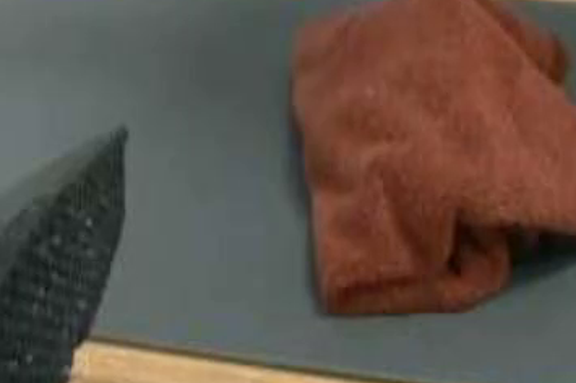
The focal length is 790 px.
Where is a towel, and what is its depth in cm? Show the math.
Position in the image: (450, 153)
Endpoints: (310, 195), (565, 96)
Size in the image = √((565 - 310)² + (195 - 96)²) = 274 px
Physical size ≈ 8.6 cm
Distance from the camera = focal length × physical size / size in the image = 790 × 8.6 / 274 = 24.8 cm
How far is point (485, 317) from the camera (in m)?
0.227
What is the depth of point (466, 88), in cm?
24.1
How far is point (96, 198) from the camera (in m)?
0.110
